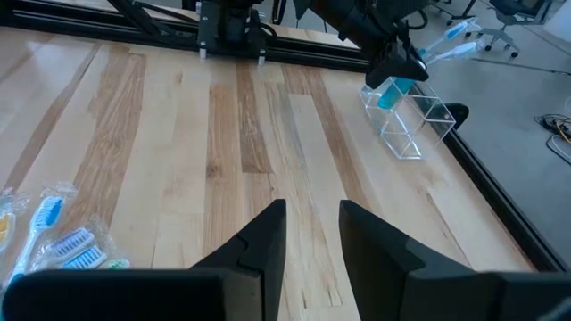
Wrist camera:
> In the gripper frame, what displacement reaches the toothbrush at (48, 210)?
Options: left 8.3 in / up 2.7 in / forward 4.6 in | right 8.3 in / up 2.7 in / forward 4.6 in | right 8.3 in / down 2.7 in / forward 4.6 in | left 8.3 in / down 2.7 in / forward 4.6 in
left 8.3 in / down 2.7 in / forward 4.6 in
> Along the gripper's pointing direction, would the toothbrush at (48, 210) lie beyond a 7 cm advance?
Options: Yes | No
Yes
